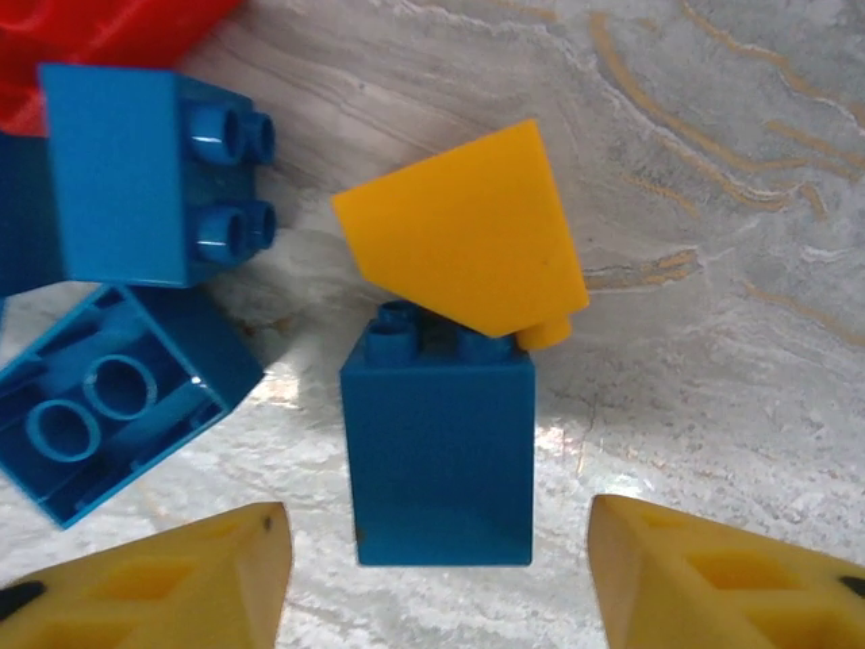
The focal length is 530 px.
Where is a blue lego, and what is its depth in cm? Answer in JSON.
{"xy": [437, 392], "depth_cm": 8.5}
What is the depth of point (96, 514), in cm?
13.2
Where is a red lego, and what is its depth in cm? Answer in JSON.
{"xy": [97, 33], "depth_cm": 8.0}
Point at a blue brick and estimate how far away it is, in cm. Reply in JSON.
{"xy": [157, 152], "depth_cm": 7.6}
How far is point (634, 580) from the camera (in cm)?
7.3
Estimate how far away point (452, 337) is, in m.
0.098
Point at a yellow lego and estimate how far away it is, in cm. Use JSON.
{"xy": [461, 233], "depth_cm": 7.7}
